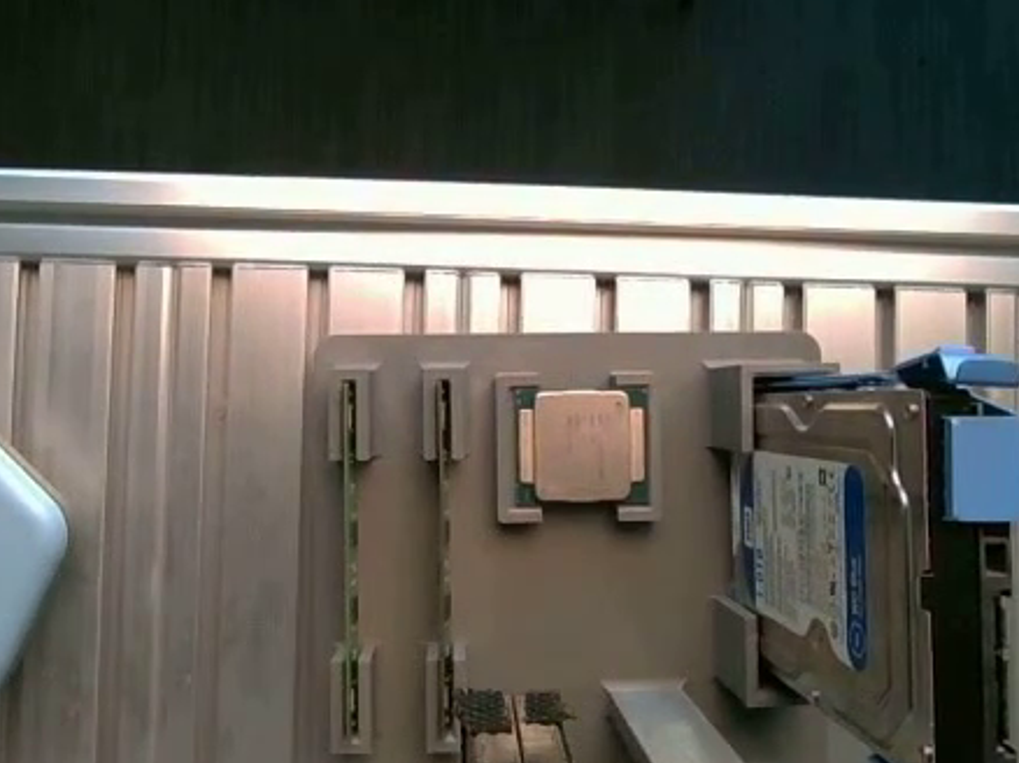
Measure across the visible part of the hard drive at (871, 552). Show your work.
Physical size ≈ 10.3 cm
Opposite edges: (867, 380), (876, 752)
Size in pixels = sqrt((876 - 867)^2 + (752 - 380)^2) = 372 px
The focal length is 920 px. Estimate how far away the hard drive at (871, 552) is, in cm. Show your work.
Depth = focal length * physical size / size in pixels = 920 * 10.3 / 372 = 25.5 cm
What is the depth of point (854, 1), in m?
1.282
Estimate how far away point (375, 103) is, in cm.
123.0
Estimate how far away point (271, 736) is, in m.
0.370
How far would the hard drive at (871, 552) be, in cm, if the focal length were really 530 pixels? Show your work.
Depth = focal length * physical size / size in pixels = 530 * 10.3 / 372 = 14.7 cm
